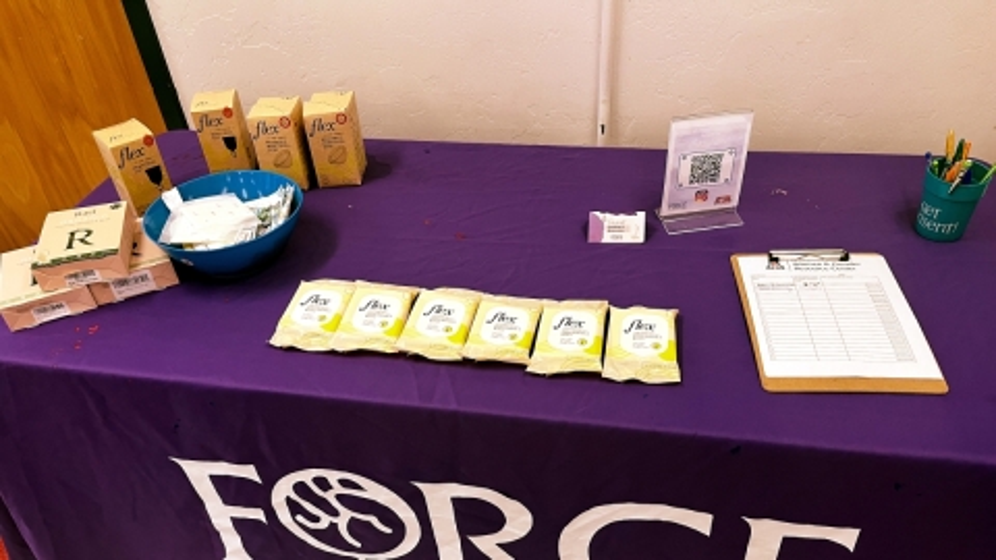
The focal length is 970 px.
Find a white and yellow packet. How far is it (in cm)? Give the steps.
Location: (314, 316)
Endpoints: (283, 347), (345, 283)
Span in pixels = sqrt((345 - 283)^2 + (347 - 283)^2) = 89 px
Real span: about 12.7 cm
Depth = focal length * real span / span in pixels = 970 * 12.7 / 89 = 138.4 cm
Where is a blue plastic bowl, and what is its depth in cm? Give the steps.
Location: (235, 252)
Endpoints: (152, 239), (303, 202)
Span in pixels = sqrt((303 - 152)^2 + (239 - 202)^2) = 155 px
Real span: about 23.4 cm
Depth = focal length * real span / span in pixels = 970 * 23.4 / 155 = 146.4 cm
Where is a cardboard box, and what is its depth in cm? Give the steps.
Location: (84, 245)
Endpoints: (32, 272), (133, 220)
Span in pixels = sqrt((133 - 32)^2 + (272 - 220)^2) = 114 px
Real span: about 16.6 cm
Depth = focal length * real span / span in pixels = 970 * 16.6 / 114 = 141.2 cm
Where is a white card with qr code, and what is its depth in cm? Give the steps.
Location: (704, 171)
Endpoints: (685, 229), (723, 115)
Span in pixels = sqrt((723 - 685)^2 + (229 - 115)^2) = 120 px
Real span: about 18.5 cm
Depth = focal length * real span / span in pixels = 970 * 18.5 / 120 = 149.5 cm
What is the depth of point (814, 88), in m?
1.741
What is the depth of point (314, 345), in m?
1.340
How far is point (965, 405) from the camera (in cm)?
119.3
